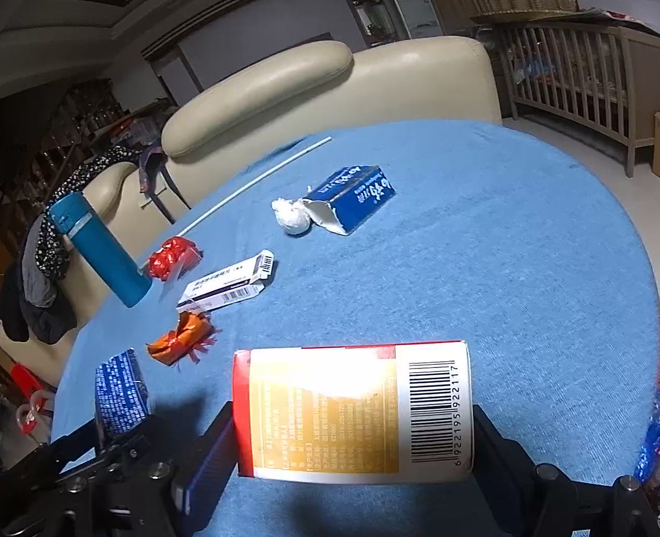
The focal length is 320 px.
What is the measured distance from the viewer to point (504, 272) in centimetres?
21.1

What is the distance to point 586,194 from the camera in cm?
23.9

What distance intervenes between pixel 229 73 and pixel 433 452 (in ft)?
16.122

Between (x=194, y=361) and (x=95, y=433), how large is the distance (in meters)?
0.123

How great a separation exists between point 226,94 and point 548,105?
2054mm

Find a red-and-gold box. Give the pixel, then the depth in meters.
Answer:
(352, 411), 0.089 meters

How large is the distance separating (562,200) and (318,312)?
0.258 m

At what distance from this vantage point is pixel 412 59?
2.101 ft

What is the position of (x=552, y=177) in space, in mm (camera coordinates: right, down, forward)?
(242, -112, 280)

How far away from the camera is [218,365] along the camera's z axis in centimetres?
25.9

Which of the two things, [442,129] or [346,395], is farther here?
[442,129]

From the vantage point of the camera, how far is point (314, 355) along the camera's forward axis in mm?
98

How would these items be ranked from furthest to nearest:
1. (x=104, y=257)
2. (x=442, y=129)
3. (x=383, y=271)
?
(x=442, y=129) → (x=104, y=257) → (x=383, y=271)

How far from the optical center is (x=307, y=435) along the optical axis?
0.289 feet

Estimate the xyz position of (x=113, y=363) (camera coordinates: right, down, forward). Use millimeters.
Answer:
(-147, 57, 170)

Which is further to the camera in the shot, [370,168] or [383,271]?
[370,168]

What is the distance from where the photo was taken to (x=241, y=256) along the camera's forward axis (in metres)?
0.402

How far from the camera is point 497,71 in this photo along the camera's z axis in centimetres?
191.0
